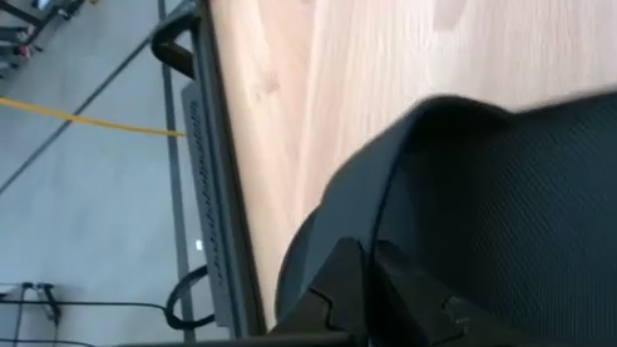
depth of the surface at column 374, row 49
approx. 25.5 cm
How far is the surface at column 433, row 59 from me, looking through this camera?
approx. 22.6 cm
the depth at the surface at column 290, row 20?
approx. 38.8 cm
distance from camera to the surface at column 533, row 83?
approx. 18.7 cm
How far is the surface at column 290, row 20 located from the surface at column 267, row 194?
approx. 17.1 cm
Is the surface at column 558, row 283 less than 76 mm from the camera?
nope
